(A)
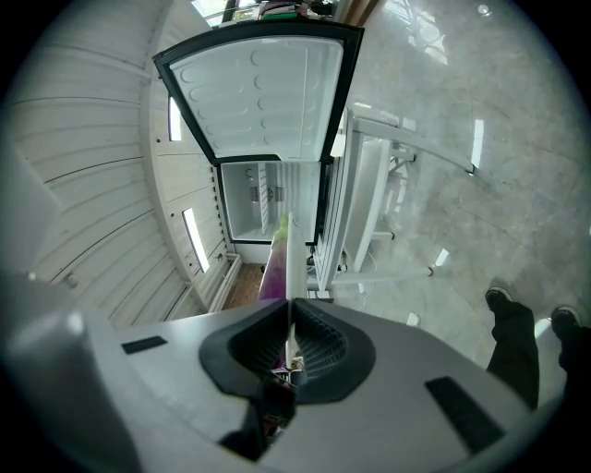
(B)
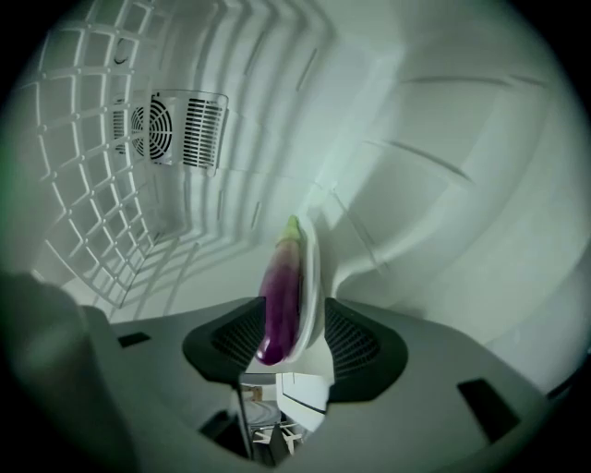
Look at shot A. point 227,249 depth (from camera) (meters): 3.93
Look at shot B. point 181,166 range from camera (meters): 0.15
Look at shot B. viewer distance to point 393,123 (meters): 0.09
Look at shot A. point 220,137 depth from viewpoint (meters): 0.38
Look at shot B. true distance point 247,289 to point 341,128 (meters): 0.26
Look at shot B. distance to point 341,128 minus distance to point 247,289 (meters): -0.06
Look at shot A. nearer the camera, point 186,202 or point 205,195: point 186,202
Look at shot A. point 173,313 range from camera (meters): 1.67
